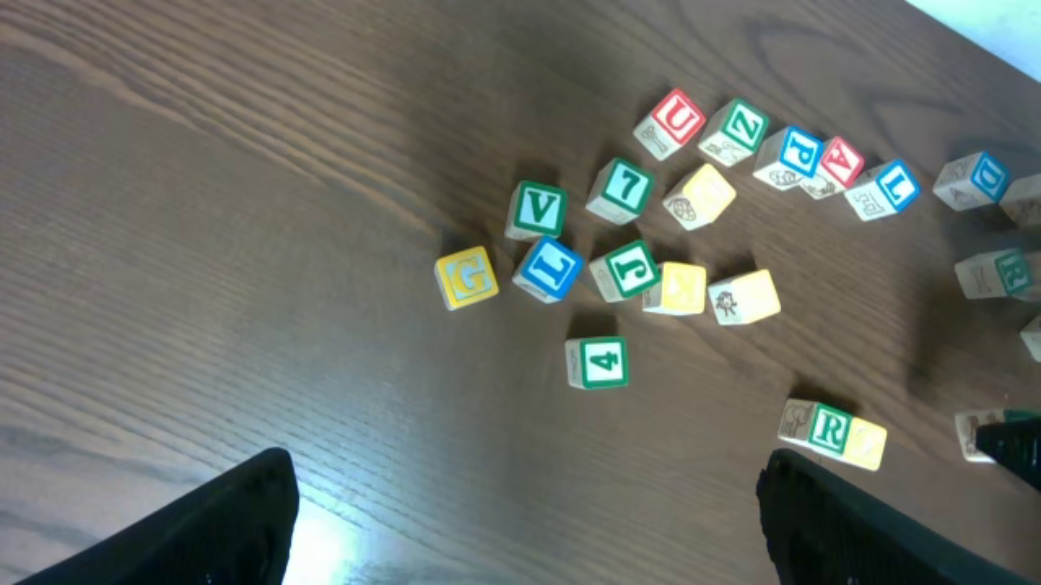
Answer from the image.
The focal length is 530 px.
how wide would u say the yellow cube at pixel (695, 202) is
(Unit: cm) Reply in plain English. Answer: About 4.0 cm, judging by the image.
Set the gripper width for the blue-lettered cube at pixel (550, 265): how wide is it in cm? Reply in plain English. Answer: Somewhere near 3.4 cm.
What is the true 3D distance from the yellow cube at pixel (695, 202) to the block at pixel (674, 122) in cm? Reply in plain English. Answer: Roughly 5.5 cm.
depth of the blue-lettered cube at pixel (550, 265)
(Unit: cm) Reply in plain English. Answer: 32.2 cm.
